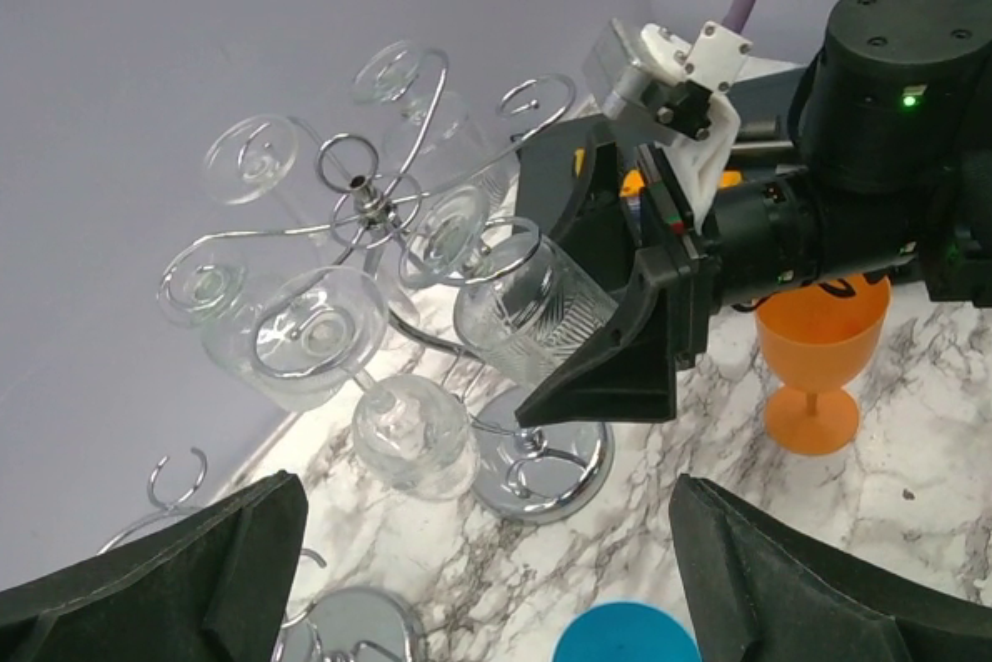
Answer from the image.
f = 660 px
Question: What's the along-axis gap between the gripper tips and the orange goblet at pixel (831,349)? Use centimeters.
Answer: around 21.3 centimeters

